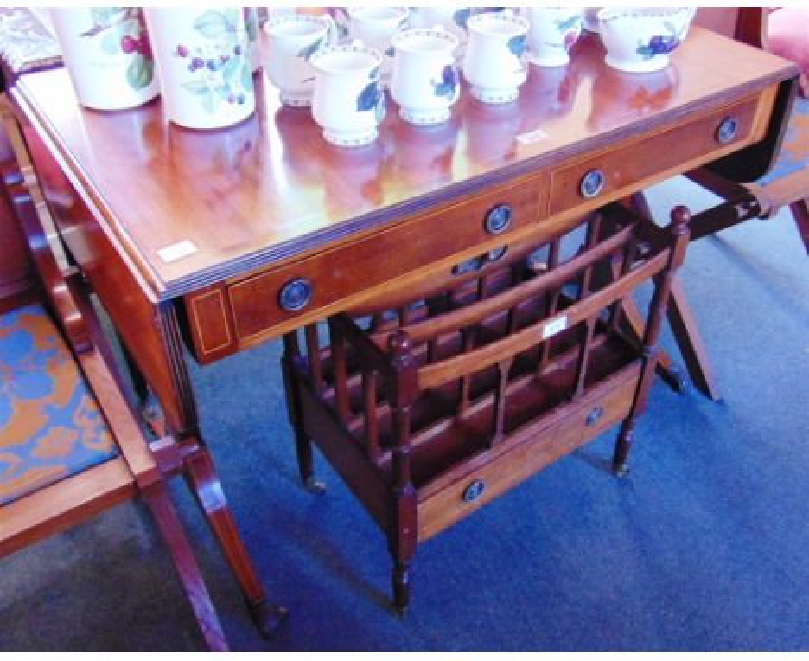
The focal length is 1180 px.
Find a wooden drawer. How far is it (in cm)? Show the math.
Location: (355, 267)
Edges: (192, 333), (545, 191)
Span in the image = sqrt((545 - 192)^2 + (333 - 191)^2) = 380 px
Real span ≈ 48.4 cm
Distance from the camera = focal length * real span / span in the image = 1180 * 48.4 / 380 = 150.3 cm
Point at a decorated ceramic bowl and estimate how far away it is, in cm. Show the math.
Location: (642, 35)
Edges: (604, 44), (690, 23)
Span in the image = sqrt((690 - 604)^2 + (44 - 23)^2) = 89 px
Real span ≈ 13.0 cm
Distance from the camera = focal length * real span / span in the image = 1180 * 13.0 / 89 = 172.4 cm
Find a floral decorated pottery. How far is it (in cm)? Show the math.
Location: (203, 64)
Edges: (185, 9), (223, 125)
Span in the image = sqrt((223 - 185)^2 + (125 - 9)^2) = 122 px
Real span ≈ 15.8 cm
Distance from the camera = focal length * real span / span in the image = 1180 * 15.8 / 122 = 152.8 cm
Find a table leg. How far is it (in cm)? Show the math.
Location: (206, 474)
Edges: (158, 308), (265, 634)
Span in the image = sqrt((265 - 158)^2 + (634 - 308)^2) = 343 px
Real span ≈ 47.9 cm
Distance from the camera = focal length * real span / span in the image = 1180 * 47.9 / 343 = 164.8 cm
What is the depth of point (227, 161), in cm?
154.5
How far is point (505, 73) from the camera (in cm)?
164.3
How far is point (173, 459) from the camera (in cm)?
159.6
